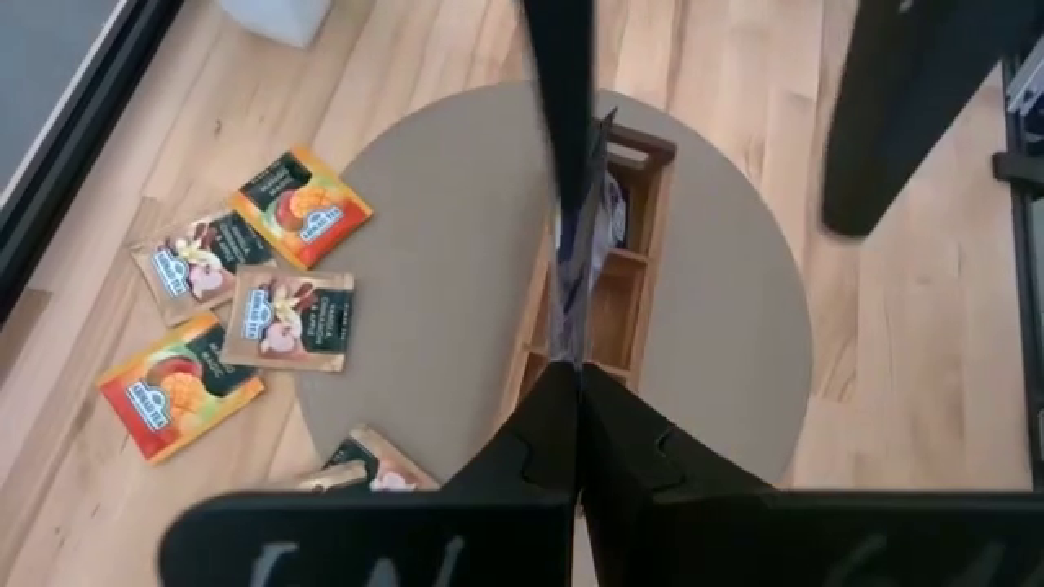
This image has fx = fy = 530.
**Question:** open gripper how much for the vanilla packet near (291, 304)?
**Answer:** Close to 7.5 centimeters.

